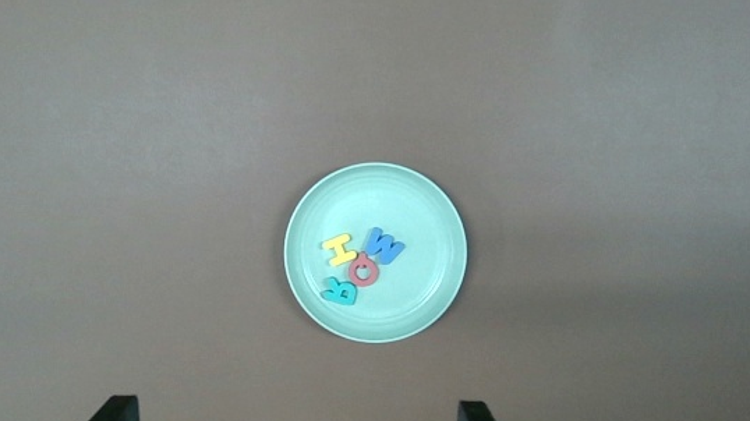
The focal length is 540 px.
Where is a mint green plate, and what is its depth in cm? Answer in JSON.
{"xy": [361, 197], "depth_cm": 60.8}
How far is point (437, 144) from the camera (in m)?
0.60
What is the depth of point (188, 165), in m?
0.62
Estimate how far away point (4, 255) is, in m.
0.64
